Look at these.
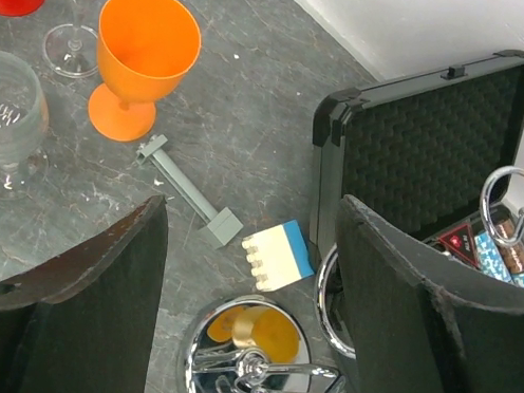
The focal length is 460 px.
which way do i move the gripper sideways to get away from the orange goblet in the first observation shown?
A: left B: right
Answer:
B
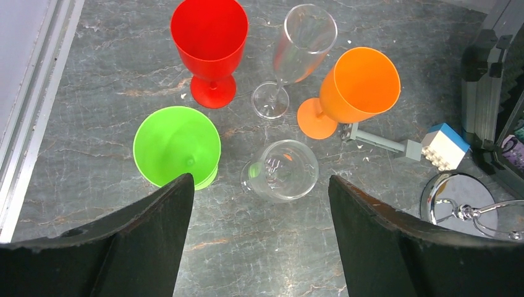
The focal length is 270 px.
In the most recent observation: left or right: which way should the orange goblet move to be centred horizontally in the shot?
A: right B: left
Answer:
B
